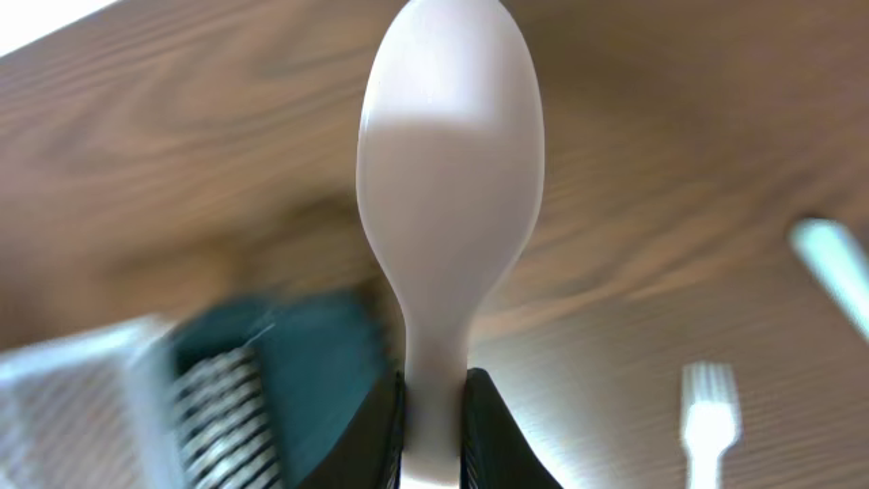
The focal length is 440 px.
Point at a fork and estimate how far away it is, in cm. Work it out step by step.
Position in the image: (710, 402)
Edge pixels: (682, 425), (740, 425)
Size in pixels = 740 - 682 = 58 px
Physical size ≈ 3.5 cm
Distance = focal length × physical size / size in pixels = 440 × 3.5 / 58 = 26.6 cm
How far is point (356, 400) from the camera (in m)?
0.315
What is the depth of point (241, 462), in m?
0.285
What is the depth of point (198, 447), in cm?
25.8
